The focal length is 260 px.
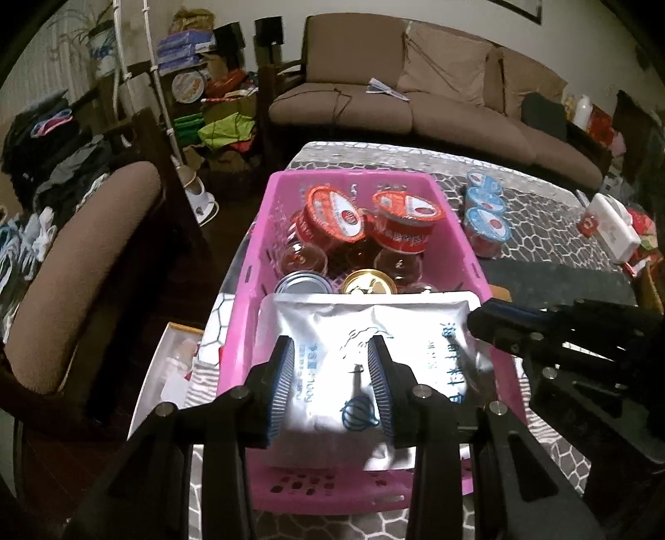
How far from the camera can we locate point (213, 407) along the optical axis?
6.6 cm

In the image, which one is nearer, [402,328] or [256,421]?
[256,421]

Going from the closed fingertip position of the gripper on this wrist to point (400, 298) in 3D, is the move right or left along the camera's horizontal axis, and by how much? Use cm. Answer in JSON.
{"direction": "right", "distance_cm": 5.0}

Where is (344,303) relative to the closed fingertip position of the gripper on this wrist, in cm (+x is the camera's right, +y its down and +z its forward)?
(1.0, -1.7, 4.9)

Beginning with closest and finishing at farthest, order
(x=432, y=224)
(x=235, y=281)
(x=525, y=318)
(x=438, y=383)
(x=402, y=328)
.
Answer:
(x=525, y=318), (x=438, y=383), (x=402, y=328), (x=432, y=224), (x=235, y=281)

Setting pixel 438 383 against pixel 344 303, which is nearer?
pixel 438 383

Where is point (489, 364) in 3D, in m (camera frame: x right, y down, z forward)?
(0.111, 0.060, 0.147)

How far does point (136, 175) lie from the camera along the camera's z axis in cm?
52.4

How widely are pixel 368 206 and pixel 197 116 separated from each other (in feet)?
4.562

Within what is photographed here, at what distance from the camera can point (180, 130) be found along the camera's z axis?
111.6 centimetres

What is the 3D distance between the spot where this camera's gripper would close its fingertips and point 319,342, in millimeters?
36

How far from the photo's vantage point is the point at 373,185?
0.962 ft

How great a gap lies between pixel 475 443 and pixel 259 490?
0.120 metres

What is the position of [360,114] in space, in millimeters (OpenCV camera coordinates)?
(114, -645, 859)

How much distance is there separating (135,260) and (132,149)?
14.18 inches

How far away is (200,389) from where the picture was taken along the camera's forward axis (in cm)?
21.7

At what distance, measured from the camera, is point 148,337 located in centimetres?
63.1

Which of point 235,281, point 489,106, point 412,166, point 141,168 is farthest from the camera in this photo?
point 489,106

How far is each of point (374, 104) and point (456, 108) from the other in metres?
0.430

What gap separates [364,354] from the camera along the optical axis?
158 mm

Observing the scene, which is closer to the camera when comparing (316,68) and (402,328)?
(402,328)

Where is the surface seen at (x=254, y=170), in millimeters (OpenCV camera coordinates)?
(-414, -581, 1257)

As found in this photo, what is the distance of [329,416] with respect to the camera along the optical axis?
13.5 cm

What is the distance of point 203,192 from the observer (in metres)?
1.009

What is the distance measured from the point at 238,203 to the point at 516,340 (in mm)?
1161

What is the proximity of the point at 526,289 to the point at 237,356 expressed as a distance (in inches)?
14.43

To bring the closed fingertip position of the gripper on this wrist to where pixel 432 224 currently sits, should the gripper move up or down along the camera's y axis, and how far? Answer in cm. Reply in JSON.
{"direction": "up", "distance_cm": 8.4}
